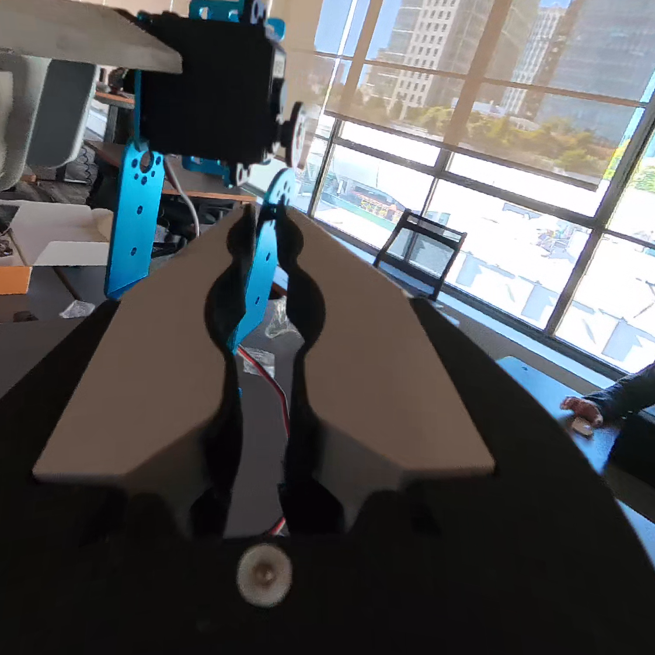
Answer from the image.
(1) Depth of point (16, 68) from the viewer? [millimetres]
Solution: Approximately 114 millimetres.
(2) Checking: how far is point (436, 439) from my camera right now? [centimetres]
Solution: Roughly 7.4 centimetres.
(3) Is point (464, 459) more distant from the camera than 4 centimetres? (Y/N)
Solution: Y
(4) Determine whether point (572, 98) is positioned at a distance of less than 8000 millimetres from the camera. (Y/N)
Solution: Y
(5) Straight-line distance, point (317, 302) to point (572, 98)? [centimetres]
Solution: approx 380.9 centimetres
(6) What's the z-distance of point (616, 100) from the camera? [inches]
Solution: Estimated at 119.1 inches.
